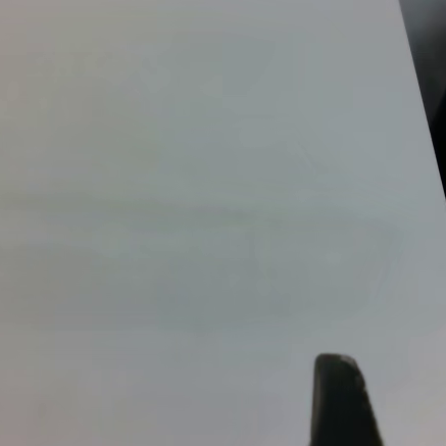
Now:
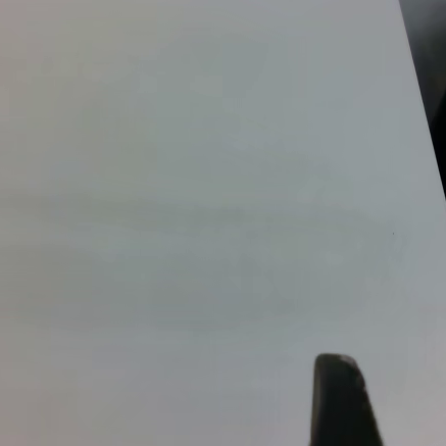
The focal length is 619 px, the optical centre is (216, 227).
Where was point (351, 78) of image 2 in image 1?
[351, 78]
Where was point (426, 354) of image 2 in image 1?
[425, 354]
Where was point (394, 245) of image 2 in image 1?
[394, 245]
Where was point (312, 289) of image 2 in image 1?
[312, 289]
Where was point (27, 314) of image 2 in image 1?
[27, 314]
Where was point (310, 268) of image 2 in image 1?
[310, 269]
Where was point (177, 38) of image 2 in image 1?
[177, 38]
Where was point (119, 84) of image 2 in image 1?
[120, 84]
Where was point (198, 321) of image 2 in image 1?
[198, 321]
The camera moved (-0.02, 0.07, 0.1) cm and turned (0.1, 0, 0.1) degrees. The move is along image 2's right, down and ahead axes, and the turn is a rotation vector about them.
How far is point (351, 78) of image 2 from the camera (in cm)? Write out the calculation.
Same point in image 1: (351, 78)
Lens distortion: small
With the camera's turn undone = (351, 78) rotated by (-0.1, 0, -0.1) degrees = (351, 79)
Disparity in y = 79 − 78 = 1 px, too small to triangulate
Estimated depth ≈ 60.5 cm
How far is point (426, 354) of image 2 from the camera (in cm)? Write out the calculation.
Same point in image 1: (425, 354)
Lens distortion: small
With the camera's turn undone = (425, 354) rotated by (-0.1, 0, -0.1) degrees = (425, 355)
Disparity in x = 425 − 426 = -1 px, too small to triangulate
Estimated depth ≈ 46.8 cm
